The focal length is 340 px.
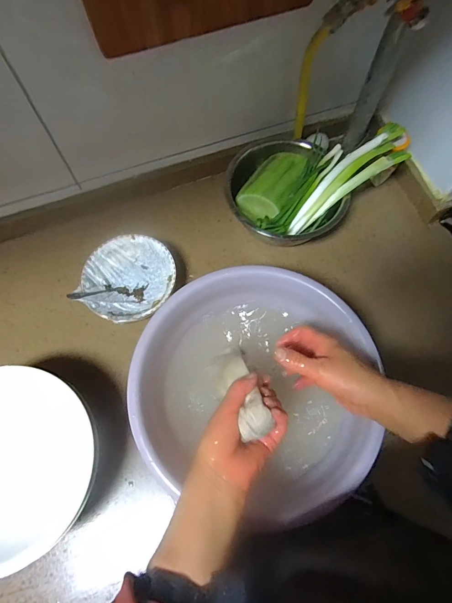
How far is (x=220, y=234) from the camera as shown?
622mm

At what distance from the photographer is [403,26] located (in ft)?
1.480

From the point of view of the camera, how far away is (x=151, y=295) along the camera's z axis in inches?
21.62

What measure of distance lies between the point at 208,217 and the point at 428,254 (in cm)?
40.3

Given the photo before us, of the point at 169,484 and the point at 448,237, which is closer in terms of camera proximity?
the point at 169,484

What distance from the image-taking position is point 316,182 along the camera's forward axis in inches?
22.39

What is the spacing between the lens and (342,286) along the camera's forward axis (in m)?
0.592

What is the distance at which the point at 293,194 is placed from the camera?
57.3 centimetres

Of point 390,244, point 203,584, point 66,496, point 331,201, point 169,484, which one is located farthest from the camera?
point 390,244

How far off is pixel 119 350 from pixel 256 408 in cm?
29.4

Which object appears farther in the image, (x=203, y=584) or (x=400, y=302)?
(x=400, y=302)

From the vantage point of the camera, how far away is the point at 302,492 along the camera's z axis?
38.4cm

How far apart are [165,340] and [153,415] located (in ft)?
0.323

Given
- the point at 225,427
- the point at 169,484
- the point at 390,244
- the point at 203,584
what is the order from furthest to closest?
the point at 390,244, the point at 169,484, the point at 225,427, the point at 203,584

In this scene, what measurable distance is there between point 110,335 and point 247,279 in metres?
0.246

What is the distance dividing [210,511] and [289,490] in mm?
133

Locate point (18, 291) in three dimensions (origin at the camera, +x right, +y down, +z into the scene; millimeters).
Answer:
(-353, -17, 582)

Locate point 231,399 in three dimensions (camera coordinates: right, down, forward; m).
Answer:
(0.006, 0.100, 0.347)

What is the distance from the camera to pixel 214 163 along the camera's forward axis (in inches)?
25.87

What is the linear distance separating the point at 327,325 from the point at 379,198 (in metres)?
0.335

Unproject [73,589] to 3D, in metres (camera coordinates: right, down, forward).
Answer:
(-0.196, 0.369, 0.438)

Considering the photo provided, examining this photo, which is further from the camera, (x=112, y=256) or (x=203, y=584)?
(x=112, y=256)

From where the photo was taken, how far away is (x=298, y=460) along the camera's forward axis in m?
0.464
